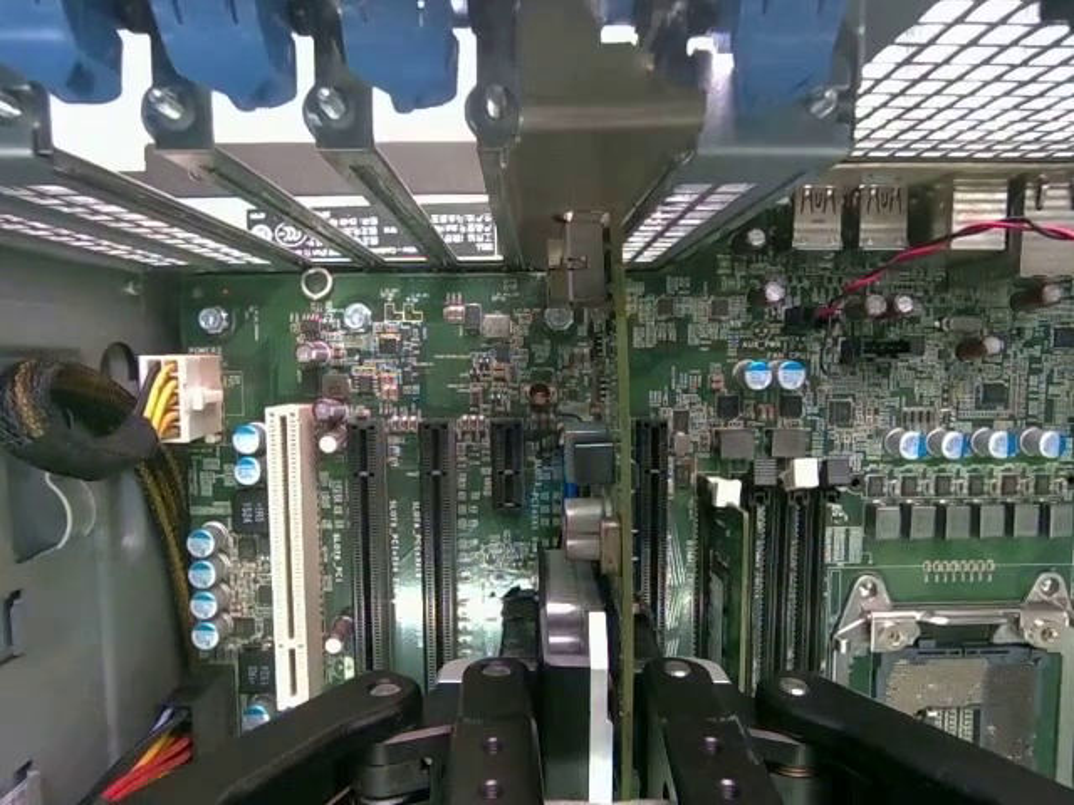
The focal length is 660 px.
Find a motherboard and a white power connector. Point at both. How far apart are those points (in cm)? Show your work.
Motherboard: at (851, 510), depth ≈ 19.6 cm
White power connector: at (198, 378), depth ≈ 17.7 cm
Gap across the image ≈ 18.9 cm
Depth gap = 19.6 - 17.7 = 1.9 cm
Straight-line distance = sqrt(gap across the image^2 + depth gap^2) = sqrt(18.9^2 + 1.9^2) = 19.0 cm
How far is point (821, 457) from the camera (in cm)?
19.5
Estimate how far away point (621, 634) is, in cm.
11.3
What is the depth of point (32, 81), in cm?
8.0
